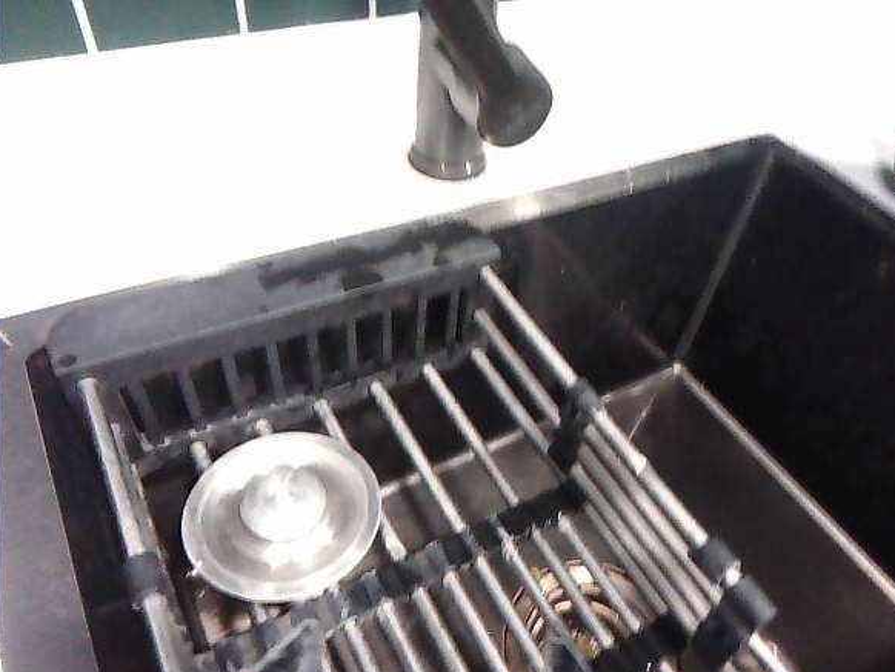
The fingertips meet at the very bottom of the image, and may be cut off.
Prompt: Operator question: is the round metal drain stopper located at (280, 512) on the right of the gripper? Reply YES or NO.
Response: NO

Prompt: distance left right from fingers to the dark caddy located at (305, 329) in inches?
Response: 3.4 to the left

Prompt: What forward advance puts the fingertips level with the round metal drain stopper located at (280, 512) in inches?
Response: 6.9

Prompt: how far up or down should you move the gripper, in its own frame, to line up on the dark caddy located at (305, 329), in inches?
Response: 2.6 down

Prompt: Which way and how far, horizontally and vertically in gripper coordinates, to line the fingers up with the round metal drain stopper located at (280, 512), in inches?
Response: 3.5 to the left, 4.9 down

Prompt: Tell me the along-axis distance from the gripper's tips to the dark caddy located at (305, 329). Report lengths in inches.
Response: 9.3

